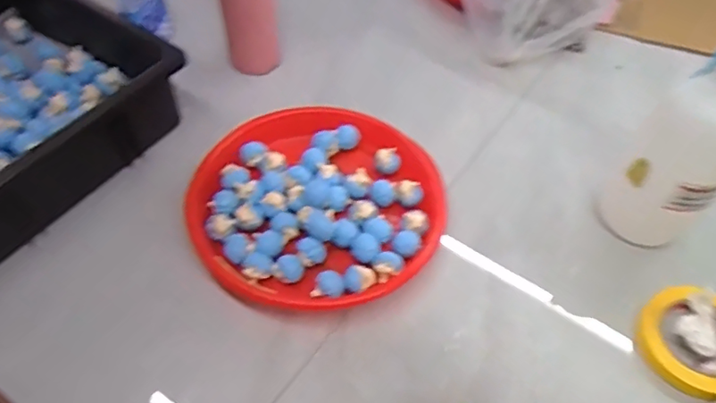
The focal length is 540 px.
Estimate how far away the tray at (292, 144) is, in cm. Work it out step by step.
Edge pixels: (182, 212), (448, 212)
Physical span ≈ 27.6 cm
Span in pixels = 448 - 182 = 266 px
Depth = focal length · physical span / span in pixels = 540 · 27.6 / 266 = 56.0 cm
